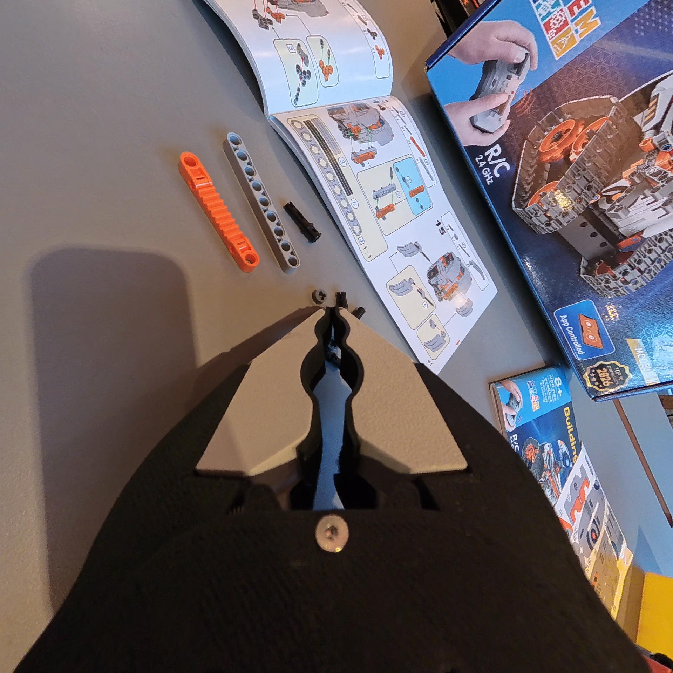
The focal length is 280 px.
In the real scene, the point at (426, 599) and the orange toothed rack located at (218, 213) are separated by 14.5 cm, point to point.
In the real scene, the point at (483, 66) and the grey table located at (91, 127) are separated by 24.8 cm, point to point.
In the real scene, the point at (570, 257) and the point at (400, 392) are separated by 23.1 cm, point to point.
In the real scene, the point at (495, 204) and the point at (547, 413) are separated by 18.6 cm, point to point.
